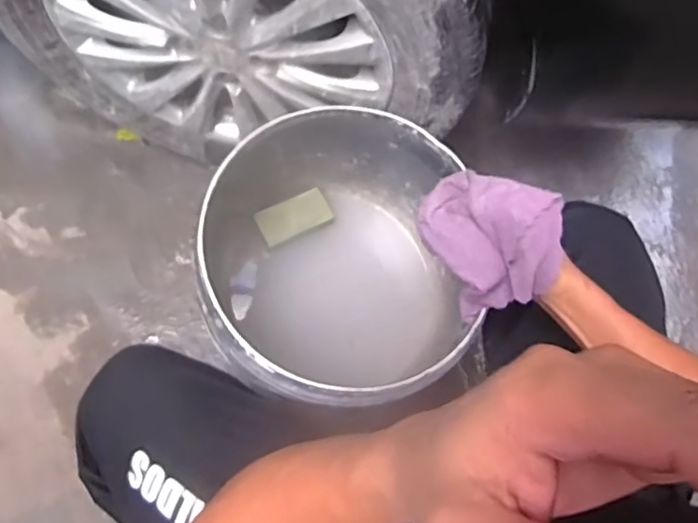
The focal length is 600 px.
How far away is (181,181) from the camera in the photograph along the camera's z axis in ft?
3.161

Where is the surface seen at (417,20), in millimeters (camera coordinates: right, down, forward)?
(68, -239, 595)

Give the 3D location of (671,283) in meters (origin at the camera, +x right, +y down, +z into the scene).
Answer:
(0.568, 0.039, 1.060)

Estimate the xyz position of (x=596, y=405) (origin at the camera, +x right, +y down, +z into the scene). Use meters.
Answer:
(0.060, 0.035, 0.147)

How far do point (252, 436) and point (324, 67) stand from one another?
0.424m

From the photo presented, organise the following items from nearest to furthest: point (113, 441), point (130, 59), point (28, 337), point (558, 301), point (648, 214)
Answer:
point (558, 301) < point (113, 441) < point (130, 59) < point (28, 337) < point (648, 214)

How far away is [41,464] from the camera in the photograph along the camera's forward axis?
32.77 inches

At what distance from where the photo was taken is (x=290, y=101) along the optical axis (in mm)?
770

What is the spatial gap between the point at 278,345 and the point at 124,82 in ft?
1.390

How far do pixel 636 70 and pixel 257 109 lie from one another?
0.484 meters

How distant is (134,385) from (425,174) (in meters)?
0.394

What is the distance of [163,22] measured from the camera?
26.99 inches

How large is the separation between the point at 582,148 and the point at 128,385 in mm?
842

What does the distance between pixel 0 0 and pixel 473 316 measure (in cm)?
63.2

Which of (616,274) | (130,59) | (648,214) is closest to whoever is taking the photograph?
(616,274)

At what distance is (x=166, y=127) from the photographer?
35.12 inches

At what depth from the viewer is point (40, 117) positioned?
0.966 m

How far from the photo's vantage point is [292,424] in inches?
25.53

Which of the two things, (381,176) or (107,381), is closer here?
(107,381)

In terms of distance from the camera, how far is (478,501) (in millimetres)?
171

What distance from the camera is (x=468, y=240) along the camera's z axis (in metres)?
0.540

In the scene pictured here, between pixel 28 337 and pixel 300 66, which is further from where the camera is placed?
pixel 28 337

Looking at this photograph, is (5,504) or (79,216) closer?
(5,504)
